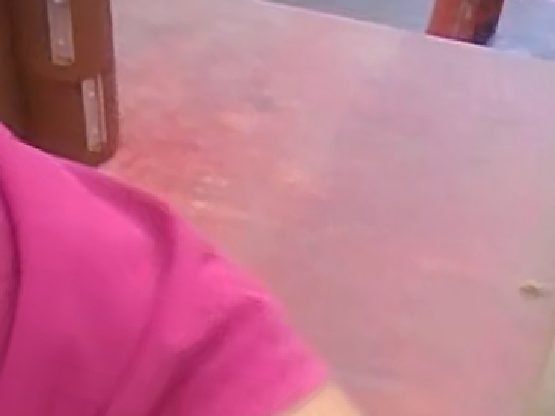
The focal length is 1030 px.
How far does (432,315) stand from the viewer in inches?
33.75

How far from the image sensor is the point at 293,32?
106.7 cm

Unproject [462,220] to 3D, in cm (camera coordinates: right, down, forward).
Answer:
(16.4, 1.1, 90.7)

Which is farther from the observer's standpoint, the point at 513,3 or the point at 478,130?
the point at 513,3

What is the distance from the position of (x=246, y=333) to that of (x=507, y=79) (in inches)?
33.67

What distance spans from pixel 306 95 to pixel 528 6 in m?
0.94

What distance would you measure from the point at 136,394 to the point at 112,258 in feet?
0.10

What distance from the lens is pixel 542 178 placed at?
94.5 cm

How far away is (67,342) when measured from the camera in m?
0.23

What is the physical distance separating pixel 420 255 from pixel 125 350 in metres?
0.65

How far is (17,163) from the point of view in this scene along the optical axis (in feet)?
0.79

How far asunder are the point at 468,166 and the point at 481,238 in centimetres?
9.5

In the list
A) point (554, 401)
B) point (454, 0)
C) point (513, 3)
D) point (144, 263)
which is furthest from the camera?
point (513, 3)

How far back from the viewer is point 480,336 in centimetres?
85.1

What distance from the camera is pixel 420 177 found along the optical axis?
0.94m

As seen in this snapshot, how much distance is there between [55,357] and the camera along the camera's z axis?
23.2 cm

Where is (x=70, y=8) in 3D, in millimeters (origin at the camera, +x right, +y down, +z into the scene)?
(-166, -160, 833)

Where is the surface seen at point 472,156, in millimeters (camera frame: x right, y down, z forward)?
(186, -50, 972)

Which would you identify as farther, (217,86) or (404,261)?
(217,86)

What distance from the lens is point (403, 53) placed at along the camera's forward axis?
107.8 cm

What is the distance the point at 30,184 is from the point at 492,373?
66.8 cm

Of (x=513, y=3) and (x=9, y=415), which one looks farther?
(x=513, y=3)

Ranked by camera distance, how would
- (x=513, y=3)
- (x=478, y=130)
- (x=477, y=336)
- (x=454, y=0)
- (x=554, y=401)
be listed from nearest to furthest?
(x=554, y=401)
(x=477, y=336)
(x=478, y=130)
(x=454, y=0)
(x=513, y=3)
